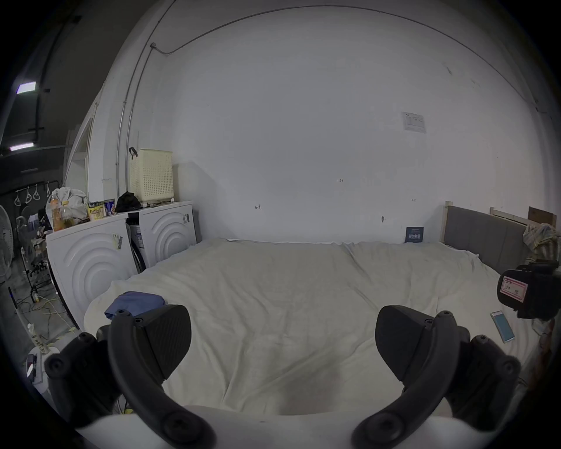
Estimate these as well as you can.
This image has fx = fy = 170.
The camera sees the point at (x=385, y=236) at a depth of 1.128m.
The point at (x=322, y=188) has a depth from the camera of 1.183m.
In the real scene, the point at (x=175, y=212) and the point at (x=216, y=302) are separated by 0.934m, point to point.
